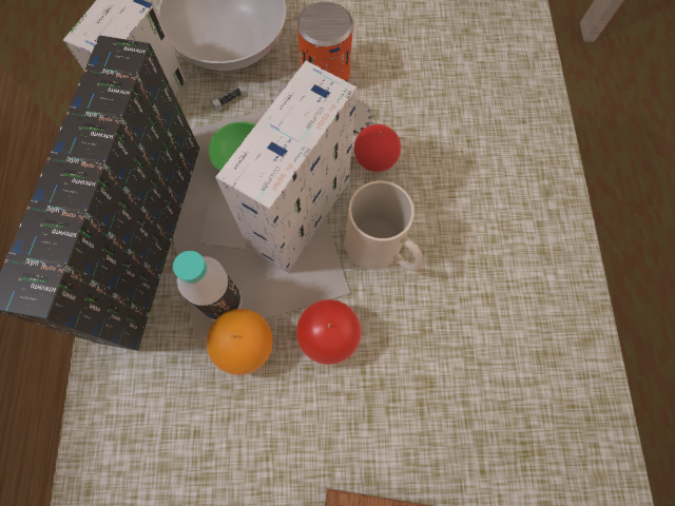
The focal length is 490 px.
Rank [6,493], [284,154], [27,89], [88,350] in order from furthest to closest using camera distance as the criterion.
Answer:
[27,89]
[6,493]
[88,350]
[284,154]

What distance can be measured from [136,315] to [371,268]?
0.297 m

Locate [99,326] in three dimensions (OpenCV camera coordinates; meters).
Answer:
(-0.243, 0.075, 0.497)

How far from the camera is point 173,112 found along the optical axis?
23.03 inches

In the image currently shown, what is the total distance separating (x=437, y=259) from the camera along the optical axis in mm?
653

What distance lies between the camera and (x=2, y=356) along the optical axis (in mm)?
959

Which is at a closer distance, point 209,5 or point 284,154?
point 284,154

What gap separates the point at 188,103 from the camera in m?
0.723

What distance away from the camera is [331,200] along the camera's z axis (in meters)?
0.648

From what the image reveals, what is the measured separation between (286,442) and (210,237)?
0.279 metres

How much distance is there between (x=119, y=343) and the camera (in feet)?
1.802

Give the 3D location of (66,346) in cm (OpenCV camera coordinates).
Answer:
(-66.7, 23.0, 119.8)

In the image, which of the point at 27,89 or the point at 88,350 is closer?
the point at 88,350

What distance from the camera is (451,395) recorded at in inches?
23.52

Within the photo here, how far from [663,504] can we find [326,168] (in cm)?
136.9

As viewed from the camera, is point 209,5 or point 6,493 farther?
point 6,493

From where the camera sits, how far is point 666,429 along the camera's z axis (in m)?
1.338

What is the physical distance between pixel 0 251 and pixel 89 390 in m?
0.544

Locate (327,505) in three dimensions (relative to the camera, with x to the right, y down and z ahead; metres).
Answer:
(-0.011, 0.283, 0.545)

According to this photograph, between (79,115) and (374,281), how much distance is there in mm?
385

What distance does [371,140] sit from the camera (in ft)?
2.108

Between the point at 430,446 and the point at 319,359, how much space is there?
17.1 cm

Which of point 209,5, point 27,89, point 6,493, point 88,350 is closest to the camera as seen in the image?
point 88,350
